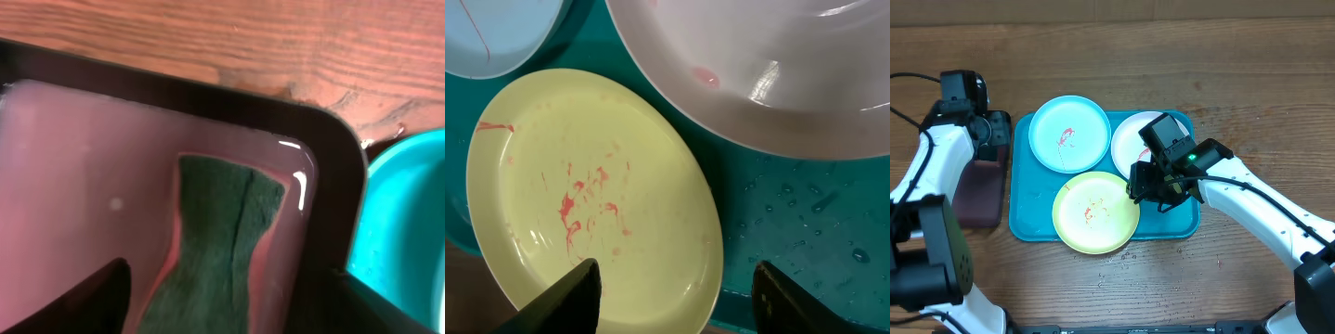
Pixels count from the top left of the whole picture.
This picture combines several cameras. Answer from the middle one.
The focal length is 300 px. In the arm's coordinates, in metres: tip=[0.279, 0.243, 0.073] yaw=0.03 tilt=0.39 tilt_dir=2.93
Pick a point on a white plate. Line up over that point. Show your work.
White plate: pixel (817, 84)
Going straight down, the gripper lands at: (728, 186)
Gap right in the image: about 0.037 m
Gap up in the image: about 0.055 m
Image right, in the arm's axes = (cos(yaw), sin(yaw)) = (cos(0.03), sin(0.03)) = (1.000, 0.030)
Image up, in the arm's axes = (-sin(yaw), cos(yaw)) = (-0.030, 1.000)
Move = gap right * image right + gap up * image up = 0.037 * (1.000, 0.030) + 0.055 * (-0.030, 1.000) = (0.035, 0.056) m
Goal = tip + move = (0.279, 0.243) + (0.035, 0.056) = (0.314, 0.299) m
Length of the move = sqrt(0.035^2 + 0.056^2) = 0.066 m
Lined up before moving (within 0.02 m)? 0.066 >= 0.02, so no
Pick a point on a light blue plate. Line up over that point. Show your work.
Light blue plate: pixel (475, 32)
Going straight down, the gripper lands at: (728, 186)
Gap right in the image: about -0.174 m
Gap up in the image: about 0.081 m
Image right, in the arm's axes = (cos(yaw), sin(yaw)) = (cos(0.03), sin(0.03)) = (1.000, 0.030)
Image up, in the arm's axes = (-sin(yaw), cos(yaw)) = (-0.030, 1.000)
Move = gap right * image right + gap up * image up = -0.174 * (1.000, 0.030) + 0.081 * (-0.030, 1.000) = (-0.176, 0.076) m
Goal = tip + move = (0.279, 0.243) + (-0.176, 0.076) = (0.103, 0.319) m
Length of the move = sqrt((-0.176)^2 + 0.076^2) = 0.192 m
Lined up before moving (within 0.02 m)? 0.192 >= 0.02, so no
